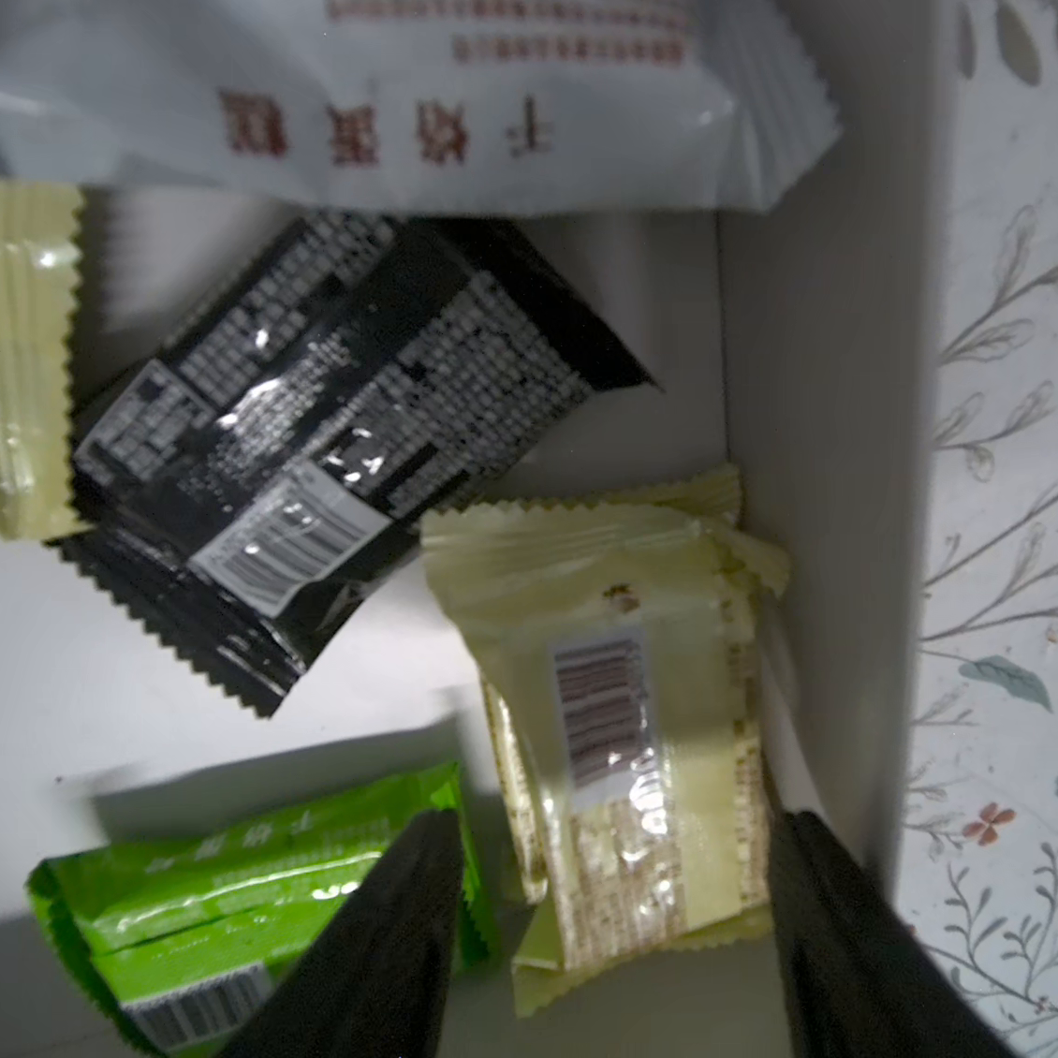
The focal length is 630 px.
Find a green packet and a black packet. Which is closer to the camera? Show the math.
Green packet: pixel (179, 927), depth: about 11.1 cm
Black packet: pixel (379, 365), depth: about 8.3 cm
Depths: 8.3 < 11.1
Closer to the camera: black packet
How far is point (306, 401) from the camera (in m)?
0.085
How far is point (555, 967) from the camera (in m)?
0.110
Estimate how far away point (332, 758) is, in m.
0.123
